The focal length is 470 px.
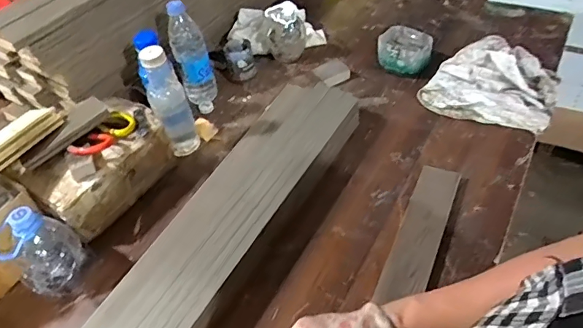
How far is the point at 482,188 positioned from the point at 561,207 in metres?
1.027

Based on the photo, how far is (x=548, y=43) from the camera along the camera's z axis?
918mm

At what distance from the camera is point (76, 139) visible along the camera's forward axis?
74.5 cm

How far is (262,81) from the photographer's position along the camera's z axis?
1016 mm

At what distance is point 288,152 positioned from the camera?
0.798 metres

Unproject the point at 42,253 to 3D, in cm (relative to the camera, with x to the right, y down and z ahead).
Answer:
(-34.6, 12.4, 65.0)

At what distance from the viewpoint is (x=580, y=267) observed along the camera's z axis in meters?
0.282

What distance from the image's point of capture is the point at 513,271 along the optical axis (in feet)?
1.508

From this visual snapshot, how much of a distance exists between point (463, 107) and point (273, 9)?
0.437 m

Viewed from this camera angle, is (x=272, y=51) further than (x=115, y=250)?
Yes

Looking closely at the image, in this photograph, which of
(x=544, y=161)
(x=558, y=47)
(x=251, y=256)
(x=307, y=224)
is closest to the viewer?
(x=251, y=256)

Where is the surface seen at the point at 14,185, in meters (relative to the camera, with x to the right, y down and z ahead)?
(-0.409, 0.032, 0.689)

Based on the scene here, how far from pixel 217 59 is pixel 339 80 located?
276 mm

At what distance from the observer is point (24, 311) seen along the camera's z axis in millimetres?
713

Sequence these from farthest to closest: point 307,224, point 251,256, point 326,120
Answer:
point 326,120, point 307,224, point 251,256

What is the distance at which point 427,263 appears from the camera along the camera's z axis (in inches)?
26.32

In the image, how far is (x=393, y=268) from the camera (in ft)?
2.183

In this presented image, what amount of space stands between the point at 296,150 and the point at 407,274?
0.277 meters

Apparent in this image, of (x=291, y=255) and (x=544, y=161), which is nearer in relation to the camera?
(x=291, y=255)

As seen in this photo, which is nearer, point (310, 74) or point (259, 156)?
point (259, 156)

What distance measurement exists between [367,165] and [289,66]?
0.364 meters

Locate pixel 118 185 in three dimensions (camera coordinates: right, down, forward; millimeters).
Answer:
(-276, 34, 745)

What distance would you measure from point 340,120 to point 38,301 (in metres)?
0.581
